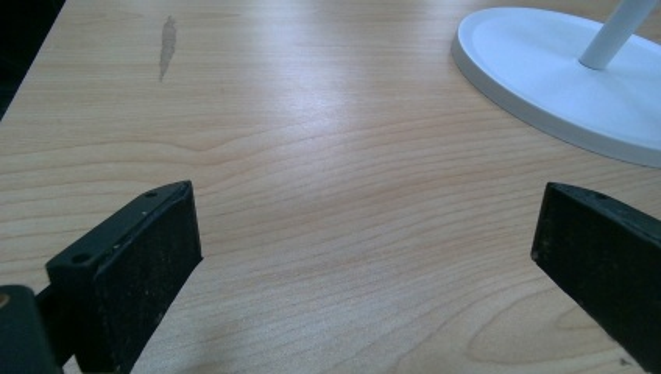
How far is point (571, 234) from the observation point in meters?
0.079

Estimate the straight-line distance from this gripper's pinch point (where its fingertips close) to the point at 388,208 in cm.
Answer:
4.5

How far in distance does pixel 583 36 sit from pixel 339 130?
10.55 inches

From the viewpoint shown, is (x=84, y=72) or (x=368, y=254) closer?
(x=368, y=254)

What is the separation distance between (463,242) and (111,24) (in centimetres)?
27.3

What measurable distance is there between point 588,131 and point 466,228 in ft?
0.367

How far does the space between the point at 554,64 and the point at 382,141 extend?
171 mm

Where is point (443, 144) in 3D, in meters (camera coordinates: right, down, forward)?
(0.064, -0.024, 0.191)

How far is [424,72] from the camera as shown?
24.3cm

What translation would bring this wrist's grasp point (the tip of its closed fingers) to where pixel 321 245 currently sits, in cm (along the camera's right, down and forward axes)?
(-1.3, 1.6, 2.4)

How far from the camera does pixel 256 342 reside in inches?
4.35

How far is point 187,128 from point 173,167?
0.093ft

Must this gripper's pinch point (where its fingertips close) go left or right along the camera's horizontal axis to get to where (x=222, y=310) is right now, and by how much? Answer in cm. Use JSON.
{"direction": "left", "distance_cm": 4.7}

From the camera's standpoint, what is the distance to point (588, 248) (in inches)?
2.92

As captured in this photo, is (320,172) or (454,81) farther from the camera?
(454,81)

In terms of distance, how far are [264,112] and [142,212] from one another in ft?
0.427

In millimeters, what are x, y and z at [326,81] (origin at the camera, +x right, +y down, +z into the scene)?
(-3, -68, 219)

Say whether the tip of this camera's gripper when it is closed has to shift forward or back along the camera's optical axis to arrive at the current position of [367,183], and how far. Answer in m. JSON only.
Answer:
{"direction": "forward", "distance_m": 0.050}

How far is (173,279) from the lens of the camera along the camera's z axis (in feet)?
0.252

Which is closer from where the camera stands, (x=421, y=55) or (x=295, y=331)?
(x=295, y=331)

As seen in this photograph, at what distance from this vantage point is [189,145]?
6.60 inches

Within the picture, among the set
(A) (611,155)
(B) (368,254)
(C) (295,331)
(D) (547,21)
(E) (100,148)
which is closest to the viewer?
(C) (295,331)

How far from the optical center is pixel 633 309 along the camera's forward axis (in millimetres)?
65

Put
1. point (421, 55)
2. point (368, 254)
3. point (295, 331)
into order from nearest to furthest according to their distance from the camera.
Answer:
point (295, 331)
point (368, 254)
point (421, 55)

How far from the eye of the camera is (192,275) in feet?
0.405

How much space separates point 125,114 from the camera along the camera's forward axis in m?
0.178

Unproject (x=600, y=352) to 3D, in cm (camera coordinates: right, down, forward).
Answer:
(9.7, 6.0, 12.1)
